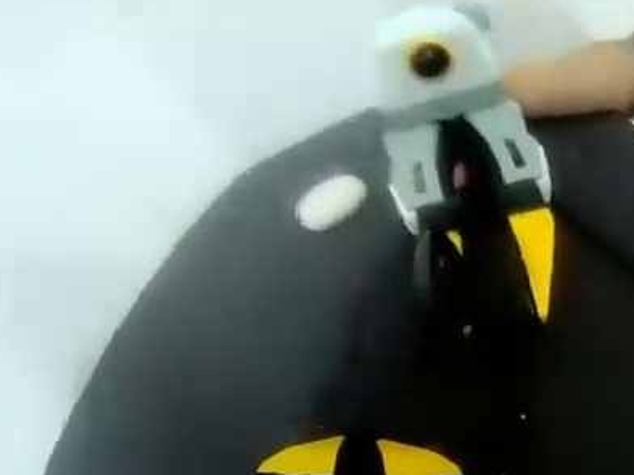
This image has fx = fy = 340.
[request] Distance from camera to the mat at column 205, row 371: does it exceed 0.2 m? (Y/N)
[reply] Y
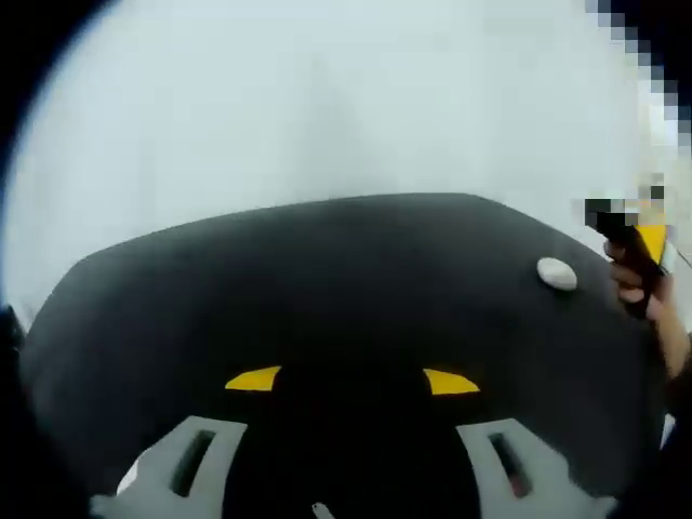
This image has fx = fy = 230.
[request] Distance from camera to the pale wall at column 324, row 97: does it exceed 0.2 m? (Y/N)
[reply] Y
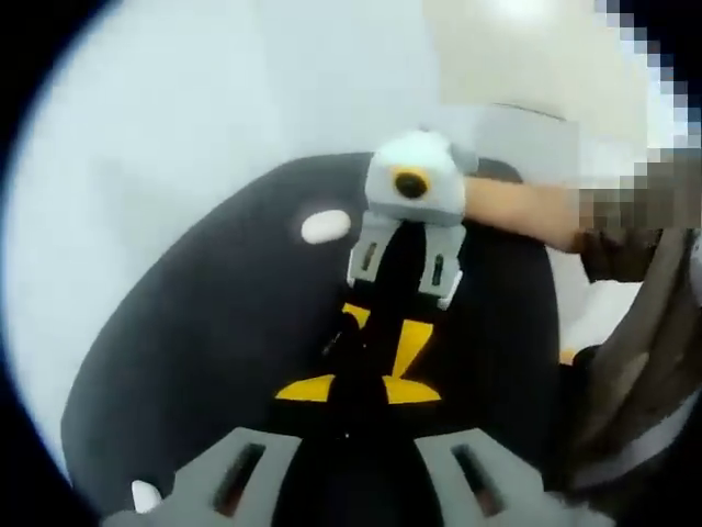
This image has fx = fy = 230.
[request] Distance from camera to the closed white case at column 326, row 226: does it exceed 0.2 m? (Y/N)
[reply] Y
